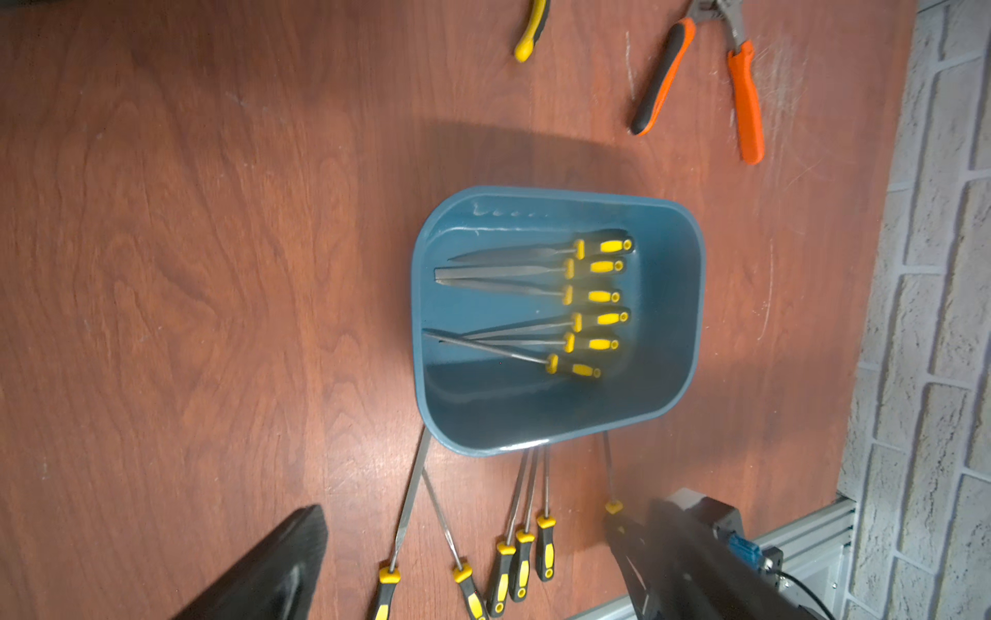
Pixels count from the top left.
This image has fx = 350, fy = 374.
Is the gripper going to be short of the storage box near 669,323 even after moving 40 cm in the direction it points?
no

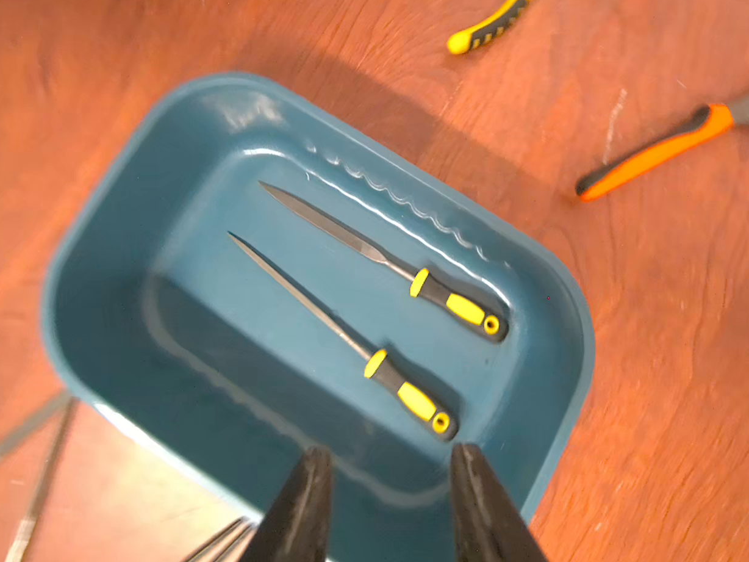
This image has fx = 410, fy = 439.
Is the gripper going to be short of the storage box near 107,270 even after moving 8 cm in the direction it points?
yes

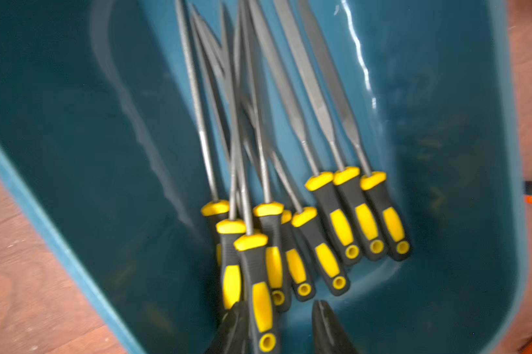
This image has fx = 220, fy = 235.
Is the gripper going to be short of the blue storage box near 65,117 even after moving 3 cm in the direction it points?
no

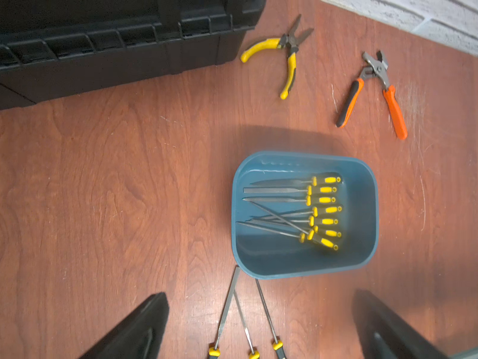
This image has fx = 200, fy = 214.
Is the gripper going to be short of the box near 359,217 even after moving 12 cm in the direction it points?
yes

